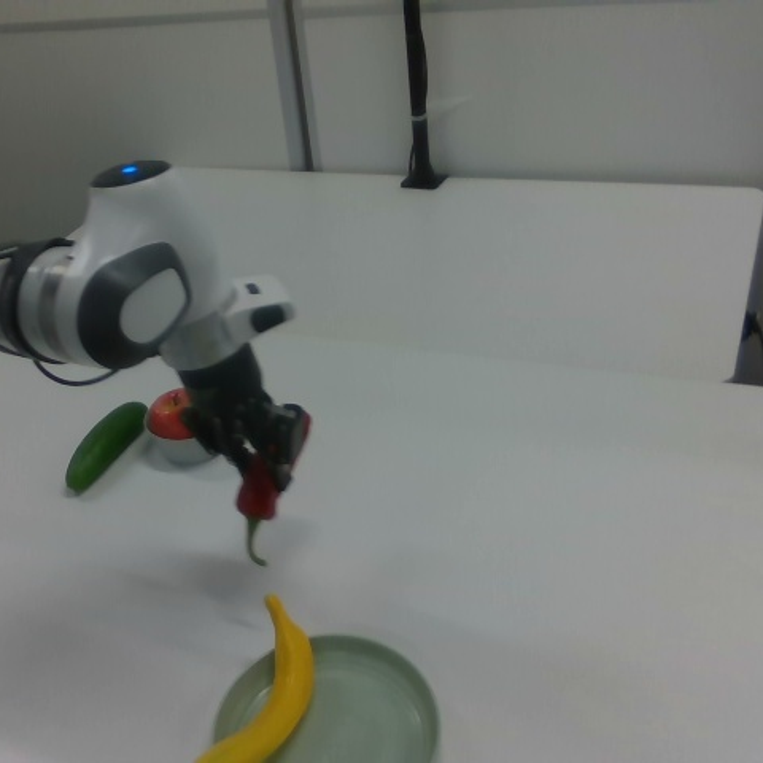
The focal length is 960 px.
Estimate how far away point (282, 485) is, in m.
0.96
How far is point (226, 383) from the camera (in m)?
0.88
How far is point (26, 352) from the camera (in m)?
0.81
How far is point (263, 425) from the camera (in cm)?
91.8
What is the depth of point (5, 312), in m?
0.79
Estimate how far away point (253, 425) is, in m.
0.92
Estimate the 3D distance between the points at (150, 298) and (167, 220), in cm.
7.0
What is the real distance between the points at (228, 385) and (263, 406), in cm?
4.5
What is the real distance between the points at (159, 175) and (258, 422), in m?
0.26
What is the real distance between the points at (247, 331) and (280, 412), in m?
0.09
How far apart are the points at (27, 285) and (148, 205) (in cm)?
11.5
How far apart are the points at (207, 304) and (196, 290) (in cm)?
1.7
